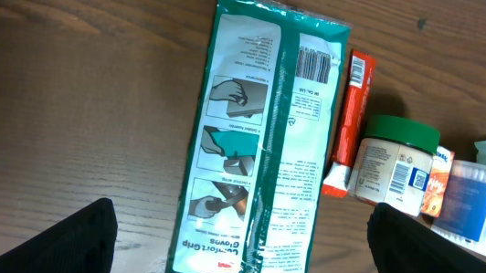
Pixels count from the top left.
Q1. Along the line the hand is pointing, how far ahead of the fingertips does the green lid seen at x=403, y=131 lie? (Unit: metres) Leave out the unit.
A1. 0.165

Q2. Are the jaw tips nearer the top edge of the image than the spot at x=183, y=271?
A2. yes

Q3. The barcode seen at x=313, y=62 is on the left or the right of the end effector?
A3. right

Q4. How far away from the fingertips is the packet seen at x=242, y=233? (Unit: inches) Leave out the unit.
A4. 7.5

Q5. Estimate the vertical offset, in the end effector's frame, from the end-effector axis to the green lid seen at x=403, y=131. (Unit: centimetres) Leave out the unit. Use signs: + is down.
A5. 6.1

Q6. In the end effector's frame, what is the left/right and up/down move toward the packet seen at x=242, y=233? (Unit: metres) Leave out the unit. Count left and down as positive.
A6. (0.003, 0.145)

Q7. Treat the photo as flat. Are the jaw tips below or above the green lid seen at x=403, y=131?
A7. below

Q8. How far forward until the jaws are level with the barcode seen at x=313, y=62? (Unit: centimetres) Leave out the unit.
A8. 21.5

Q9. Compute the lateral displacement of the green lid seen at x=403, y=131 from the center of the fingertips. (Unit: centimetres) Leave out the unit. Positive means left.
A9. -14.4

